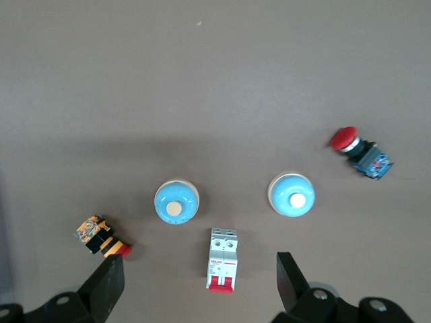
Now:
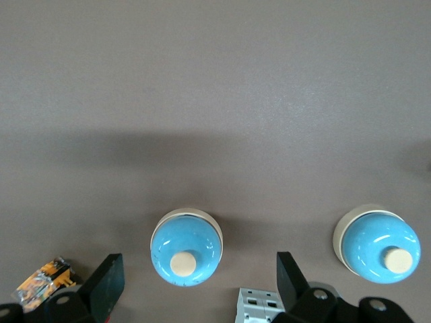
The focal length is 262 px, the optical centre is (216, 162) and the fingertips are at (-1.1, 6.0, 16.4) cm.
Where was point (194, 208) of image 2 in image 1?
[180, 178]
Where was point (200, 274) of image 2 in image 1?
[185, 216]
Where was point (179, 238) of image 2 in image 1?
[171, 195]
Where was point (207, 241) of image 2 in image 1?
[188, 196]
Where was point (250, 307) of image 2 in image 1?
[216, 234]
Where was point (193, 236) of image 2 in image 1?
[179, 193]
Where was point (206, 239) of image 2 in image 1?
[188, 195]
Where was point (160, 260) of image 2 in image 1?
[160, 208]
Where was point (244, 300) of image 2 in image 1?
[213, 232]
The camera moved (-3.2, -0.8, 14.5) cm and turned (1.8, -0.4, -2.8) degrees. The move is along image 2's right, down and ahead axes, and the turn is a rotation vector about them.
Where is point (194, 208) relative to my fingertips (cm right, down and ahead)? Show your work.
Same point in image 1: (180, 178)
Lens distortion: small
With the camera's turn undone = (180, 178) rotated by (-1.8, 0.4, 2.8) degrees = (181, 185)
Parallax in y = 185 - 208 = -23 px
Pixels from centre = 185 - 162 = 23 px
Depth = (focal length · move down - pixels from centre · move ahead) / parallax = (262 · (-0.8) - 23 · 14.5) / (-23) = (-209.6 - 333.5) / (-23) = -543.1 / (-23) = 23.6 cm
Right of the camera = (x - centre x) · depth / focal length = (194 - 216) · 23.6 / 262 = -2.0 cm
Down from the camera = (y - centre y) · depth / focal length = (208 - 162) · 23.6 / 262 = 4.1 cm
Offset = (right, down, depth) - fingertips = (-2.0, 4.1, 23.6) - (-1.1, 6.0, 16.4) = (-0.9, -1.9, 7.2) cm
Between the fingers? no
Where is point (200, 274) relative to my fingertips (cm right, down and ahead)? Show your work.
Same point in image 1: (185, 216)
Lens distortion: small
With the camera's turn undone = (185, 216) rotated by (-1.8, 0.4, 2.8) degrees = (184, 223)
Parallax in y = 223 - 274 = -51 px
Pixels from centre = 223 - 162 = 61 px
Depth = (focal length · move down - pixels from centre · move ahead) / parallax = (262 · (-0.8) - 61 · 14.5) / (-51) = (-209.6 - 884.5) / (-51) = -1094.1 / (-51) = 21.5 cm
Right of the camera ≈ -1.4 cm
Down from the camera ≈ 9.3 cm
Offset = (right, down, depth) - fingertips = (-1.4, 9.3, 21.5) - (-1.1, 6.0, 16.4) = (-0.3, 3.3, 5.1) cm
Between the fingers? no
